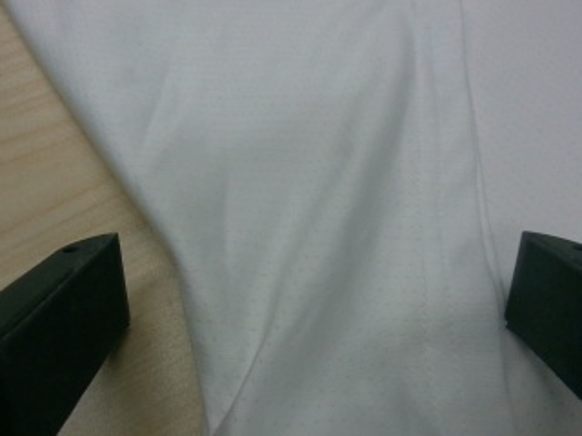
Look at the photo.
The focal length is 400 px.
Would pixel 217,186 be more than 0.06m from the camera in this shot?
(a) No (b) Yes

b

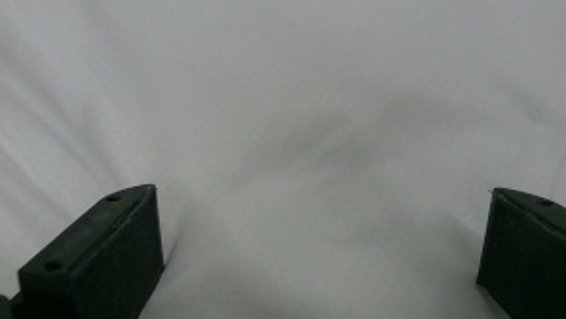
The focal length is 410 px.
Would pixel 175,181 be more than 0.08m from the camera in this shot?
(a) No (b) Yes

b

